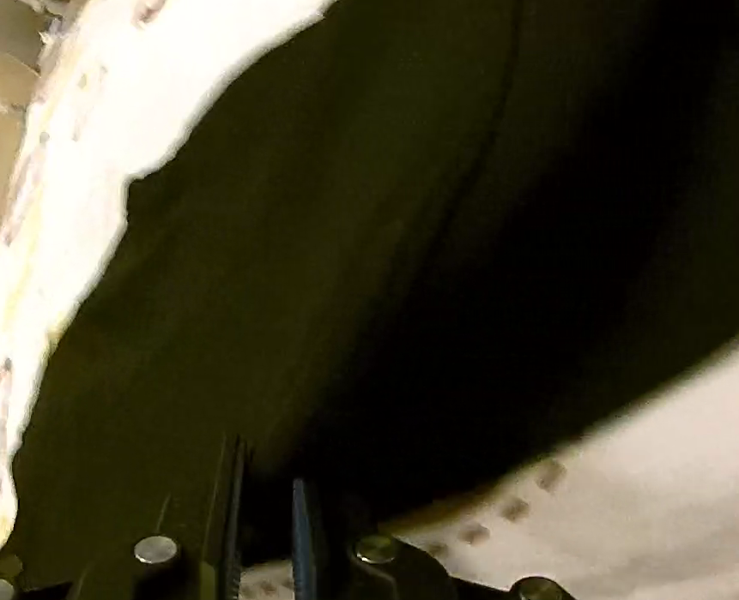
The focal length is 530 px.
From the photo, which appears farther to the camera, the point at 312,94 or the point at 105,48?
the point at 105,48

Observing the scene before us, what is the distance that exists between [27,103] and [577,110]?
5.864 feet

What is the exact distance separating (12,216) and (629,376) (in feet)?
3.990

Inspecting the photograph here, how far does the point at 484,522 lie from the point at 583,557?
0.027 metres

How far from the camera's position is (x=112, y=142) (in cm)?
45.9

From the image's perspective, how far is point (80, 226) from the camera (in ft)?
1.539

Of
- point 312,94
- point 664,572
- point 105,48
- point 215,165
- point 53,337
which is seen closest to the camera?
point 664,572

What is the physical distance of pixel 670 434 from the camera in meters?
0.094

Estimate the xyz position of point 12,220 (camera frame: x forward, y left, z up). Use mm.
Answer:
(954, 760, 181)

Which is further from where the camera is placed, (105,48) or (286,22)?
(105,48)

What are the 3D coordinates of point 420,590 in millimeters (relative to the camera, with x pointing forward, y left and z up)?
(70, -9, -42)

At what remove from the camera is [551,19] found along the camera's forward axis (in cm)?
11.4

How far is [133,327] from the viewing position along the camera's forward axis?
255 millimetres

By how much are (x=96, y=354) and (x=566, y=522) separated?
0.267 m

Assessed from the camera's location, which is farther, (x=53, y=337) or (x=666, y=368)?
(x=53, y=337)

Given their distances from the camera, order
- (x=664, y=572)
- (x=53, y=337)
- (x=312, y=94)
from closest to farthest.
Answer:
(x=664, y=572)
(x=312, y=94)
(x=53, y=337)

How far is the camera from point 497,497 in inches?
4.61

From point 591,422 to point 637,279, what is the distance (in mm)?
31

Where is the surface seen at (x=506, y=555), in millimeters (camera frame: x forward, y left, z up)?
(111, -34, -58)

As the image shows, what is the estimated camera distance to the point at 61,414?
0.973 ft

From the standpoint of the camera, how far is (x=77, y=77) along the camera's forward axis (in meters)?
0.795

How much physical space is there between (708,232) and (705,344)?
22mm

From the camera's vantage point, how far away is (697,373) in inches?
3.67
